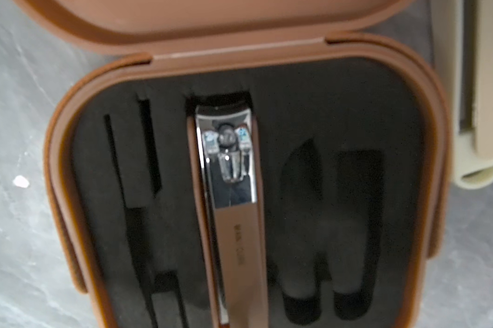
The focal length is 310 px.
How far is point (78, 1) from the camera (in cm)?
7.1
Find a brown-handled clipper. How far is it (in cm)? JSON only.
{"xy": [222, 127], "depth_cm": 7.9}
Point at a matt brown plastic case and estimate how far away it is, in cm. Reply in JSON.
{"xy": [231, 5], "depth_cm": 7.1}
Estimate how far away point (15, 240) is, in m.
0.114
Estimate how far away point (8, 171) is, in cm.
10.4
